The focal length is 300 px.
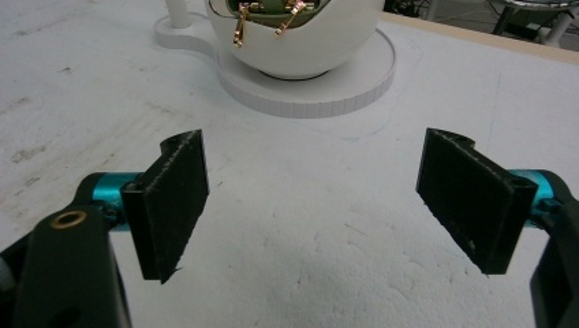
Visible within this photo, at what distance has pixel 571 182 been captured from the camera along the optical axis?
187 mm

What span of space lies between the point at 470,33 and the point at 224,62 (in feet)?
0.955

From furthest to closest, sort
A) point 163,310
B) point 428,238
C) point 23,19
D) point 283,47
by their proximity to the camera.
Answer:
point 23,19 → point 283,47 → point 428,238 → point 163,310

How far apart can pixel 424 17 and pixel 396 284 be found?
190.9 centimetres

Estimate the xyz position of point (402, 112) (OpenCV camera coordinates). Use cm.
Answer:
(9.0, -4.0, 23.6)

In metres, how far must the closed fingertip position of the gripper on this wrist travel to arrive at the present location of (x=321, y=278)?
0.065

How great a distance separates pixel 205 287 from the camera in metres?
0.149

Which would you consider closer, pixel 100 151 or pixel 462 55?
pixel 100 151

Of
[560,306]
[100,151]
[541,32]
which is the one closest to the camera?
[560,306]

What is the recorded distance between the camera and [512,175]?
76 millimetres

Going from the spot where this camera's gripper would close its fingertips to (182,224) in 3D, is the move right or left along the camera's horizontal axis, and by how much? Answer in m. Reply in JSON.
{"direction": "left", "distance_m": 0.041}

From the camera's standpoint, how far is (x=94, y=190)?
0.257ft

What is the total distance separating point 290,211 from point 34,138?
0.205m

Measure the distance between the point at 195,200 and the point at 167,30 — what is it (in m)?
0.275

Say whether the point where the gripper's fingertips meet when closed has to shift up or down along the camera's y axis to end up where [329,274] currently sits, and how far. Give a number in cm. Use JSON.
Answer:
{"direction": "down", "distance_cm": 5.0}

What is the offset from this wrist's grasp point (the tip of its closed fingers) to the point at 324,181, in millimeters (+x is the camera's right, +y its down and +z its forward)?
(14, 5, 80)

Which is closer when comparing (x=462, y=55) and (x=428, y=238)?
(x=428, y=238)

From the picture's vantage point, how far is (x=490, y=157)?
202mm

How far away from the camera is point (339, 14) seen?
182 mm

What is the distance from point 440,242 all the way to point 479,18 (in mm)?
2069

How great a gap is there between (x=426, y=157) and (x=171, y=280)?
13.4 centimetres

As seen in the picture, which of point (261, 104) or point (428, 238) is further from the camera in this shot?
point (261, 104)

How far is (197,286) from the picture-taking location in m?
0.150

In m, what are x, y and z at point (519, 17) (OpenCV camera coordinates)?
(1.269, -0.807, 1.623)

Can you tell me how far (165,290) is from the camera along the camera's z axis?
0.488ft

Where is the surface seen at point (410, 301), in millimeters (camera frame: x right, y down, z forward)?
(59, 67, 143)

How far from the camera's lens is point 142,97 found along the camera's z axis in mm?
255
